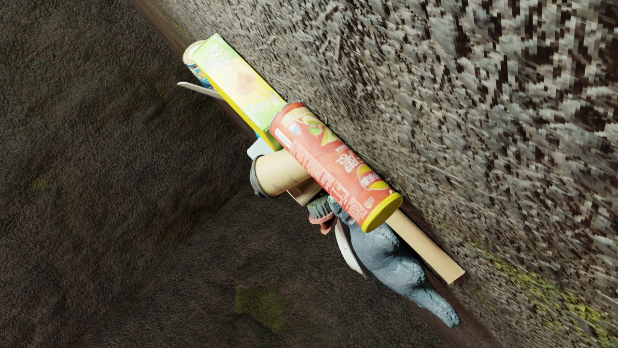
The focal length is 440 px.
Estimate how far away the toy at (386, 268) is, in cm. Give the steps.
Edges: (328, 196), (459, 323)
Real size across the line of sight ≈ 37.3 cm
Apparent size = √((459 − 328)² + (323 − 196)²) = 182 px
Distance = focal length × real size ÷ apparent size = 440 × 37.3 ÷ 182 = 90.2 cm
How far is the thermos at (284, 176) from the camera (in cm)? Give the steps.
Edges: (253, 188), (298, 162)
Real size across the line of sight ≈ 10.2 cm
Apparent size = √((298 − 253)² + (188 − 162)²) = 52 px
Distance = focal length × real size ÷ apparent size = 440 × 10.2 ÷ 52 = 86.3 cm
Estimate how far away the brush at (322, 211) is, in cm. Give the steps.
Edges: (315, 198), (327, 234)
Real size across the line of sight ≈ 8.0 cm
Apparent size = √((327 − 315)² + (234 − 198)²) = 38 px
Distance = focal length × real size ÷ apparent size = 440 × 8.0 ÷ 38 = 92.6 cm
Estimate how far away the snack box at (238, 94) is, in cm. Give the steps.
Edges: (191, 55), (281, 148)
Real size across the line of sight ≈ 25.0 cm
Apparent size = √((281 − 191)² + (148 − 55)²) = 129 px
Distance = focal length × real size ÷ apparent size = 440 × 25.0 ÷ 129 = 85.3 cm
